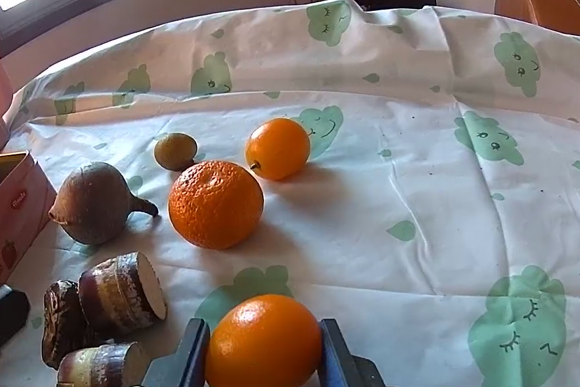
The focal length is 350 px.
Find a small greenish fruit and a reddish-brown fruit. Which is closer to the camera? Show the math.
Small greenish fruit: at (175, 151), depth ≈ 22.6 cm
Reddish-brown fruit: at (95, 203), depth ≈ 17.2 cm
Comparison: 17.2 < 22.6
Closer: reddish-brown fruit
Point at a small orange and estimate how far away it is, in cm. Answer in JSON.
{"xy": [264, 348], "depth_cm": 9.9}
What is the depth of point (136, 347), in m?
0.12
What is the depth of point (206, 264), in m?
0.17
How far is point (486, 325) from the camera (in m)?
0.12
